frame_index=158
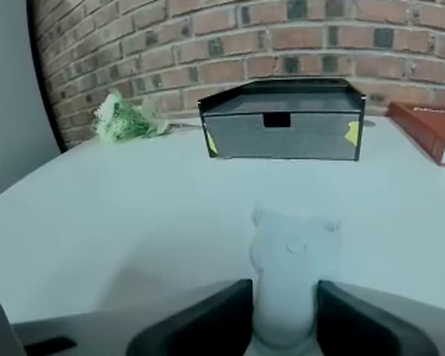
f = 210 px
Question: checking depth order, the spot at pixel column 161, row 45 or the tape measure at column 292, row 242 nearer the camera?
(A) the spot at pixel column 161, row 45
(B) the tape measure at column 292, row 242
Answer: B

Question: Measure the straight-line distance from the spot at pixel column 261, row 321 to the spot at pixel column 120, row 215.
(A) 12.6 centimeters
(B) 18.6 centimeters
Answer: B

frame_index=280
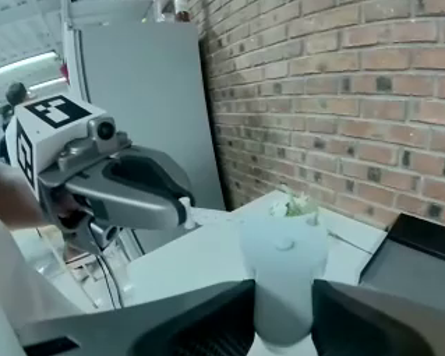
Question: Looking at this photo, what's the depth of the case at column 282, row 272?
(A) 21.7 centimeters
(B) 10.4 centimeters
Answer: B

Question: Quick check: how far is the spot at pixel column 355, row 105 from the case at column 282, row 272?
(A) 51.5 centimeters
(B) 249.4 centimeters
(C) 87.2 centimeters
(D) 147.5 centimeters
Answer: A

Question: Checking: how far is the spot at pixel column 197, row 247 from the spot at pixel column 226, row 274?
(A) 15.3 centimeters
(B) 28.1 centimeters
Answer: A

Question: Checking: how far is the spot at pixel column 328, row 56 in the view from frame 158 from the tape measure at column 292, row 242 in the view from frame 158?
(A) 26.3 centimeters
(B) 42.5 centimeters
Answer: B

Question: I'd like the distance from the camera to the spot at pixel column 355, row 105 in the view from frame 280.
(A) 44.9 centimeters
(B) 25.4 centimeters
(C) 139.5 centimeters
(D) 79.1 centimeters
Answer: A

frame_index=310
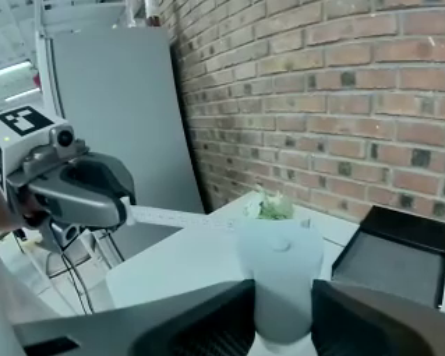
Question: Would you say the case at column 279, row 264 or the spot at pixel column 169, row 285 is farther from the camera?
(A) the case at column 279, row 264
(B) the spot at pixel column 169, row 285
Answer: B

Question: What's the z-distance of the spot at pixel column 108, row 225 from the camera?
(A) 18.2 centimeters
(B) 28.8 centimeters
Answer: A

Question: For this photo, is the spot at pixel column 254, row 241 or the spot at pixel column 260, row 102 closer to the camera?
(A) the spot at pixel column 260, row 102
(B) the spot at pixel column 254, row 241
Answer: B

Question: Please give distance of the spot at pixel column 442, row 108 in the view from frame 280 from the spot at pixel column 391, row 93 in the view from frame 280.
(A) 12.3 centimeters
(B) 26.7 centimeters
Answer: A

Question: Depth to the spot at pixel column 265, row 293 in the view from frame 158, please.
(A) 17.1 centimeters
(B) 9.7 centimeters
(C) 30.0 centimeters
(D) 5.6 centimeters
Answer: B

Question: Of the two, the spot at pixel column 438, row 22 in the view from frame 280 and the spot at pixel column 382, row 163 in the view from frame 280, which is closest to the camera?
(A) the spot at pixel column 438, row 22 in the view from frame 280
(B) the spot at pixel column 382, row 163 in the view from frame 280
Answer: A

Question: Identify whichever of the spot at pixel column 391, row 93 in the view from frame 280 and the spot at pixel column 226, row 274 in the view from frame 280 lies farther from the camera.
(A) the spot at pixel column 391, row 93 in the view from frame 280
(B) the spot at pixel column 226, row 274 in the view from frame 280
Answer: B

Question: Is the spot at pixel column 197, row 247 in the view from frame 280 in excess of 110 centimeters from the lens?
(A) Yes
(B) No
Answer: B

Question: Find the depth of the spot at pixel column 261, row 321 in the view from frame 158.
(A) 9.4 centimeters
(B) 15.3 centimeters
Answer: A

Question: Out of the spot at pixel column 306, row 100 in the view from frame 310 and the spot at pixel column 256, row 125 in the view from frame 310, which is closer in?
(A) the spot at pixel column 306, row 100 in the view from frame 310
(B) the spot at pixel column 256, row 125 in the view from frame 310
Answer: A

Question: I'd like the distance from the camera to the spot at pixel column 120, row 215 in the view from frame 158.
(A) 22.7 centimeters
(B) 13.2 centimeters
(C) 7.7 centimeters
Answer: A

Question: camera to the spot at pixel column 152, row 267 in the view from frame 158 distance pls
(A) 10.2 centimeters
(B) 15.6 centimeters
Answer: B

